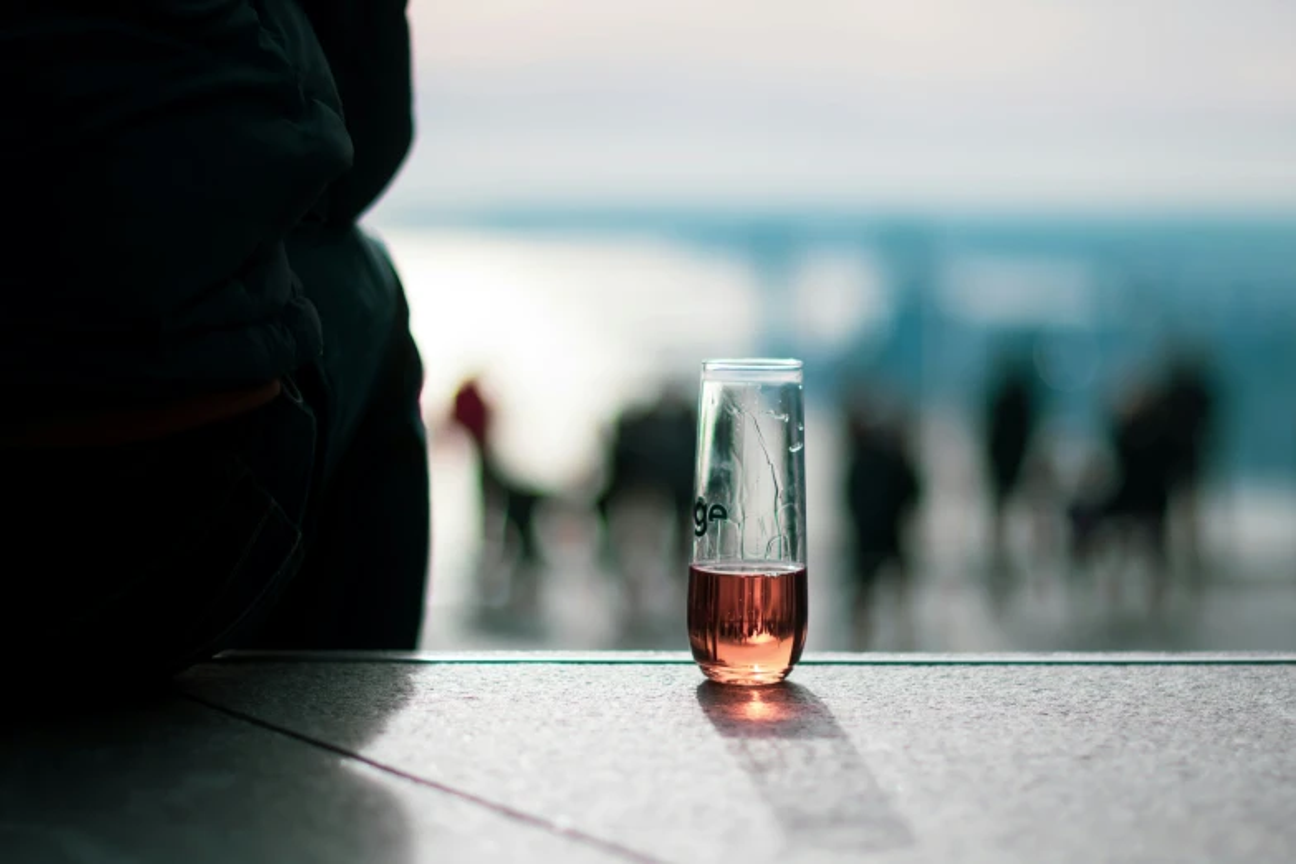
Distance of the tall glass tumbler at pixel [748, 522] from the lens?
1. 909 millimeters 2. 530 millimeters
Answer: 1
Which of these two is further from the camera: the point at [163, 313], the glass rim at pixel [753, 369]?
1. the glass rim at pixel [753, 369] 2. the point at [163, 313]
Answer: 1
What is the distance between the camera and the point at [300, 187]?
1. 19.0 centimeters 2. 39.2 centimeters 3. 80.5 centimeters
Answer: 3
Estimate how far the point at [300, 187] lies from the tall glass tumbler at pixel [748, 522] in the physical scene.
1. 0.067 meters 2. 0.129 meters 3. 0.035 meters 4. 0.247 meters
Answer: 4
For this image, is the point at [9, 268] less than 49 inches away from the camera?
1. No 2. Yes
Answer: 2
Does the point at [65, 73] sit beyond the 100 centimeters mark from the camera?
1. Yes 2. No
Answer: 2
